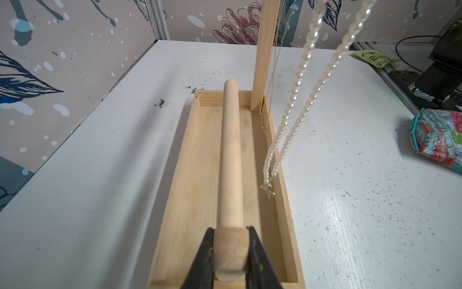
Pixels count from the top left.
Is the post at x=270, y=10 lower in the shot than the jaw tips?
no
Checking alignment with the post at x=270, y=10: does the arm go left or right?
right
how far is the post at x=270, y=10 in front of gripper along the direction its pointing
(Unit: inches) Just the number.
8.4
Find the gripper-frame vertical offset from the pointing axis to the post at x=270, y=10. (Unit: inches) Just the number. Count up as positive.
+5.4
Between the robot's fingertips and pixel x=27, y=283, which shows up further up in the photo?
the robot's fingertips
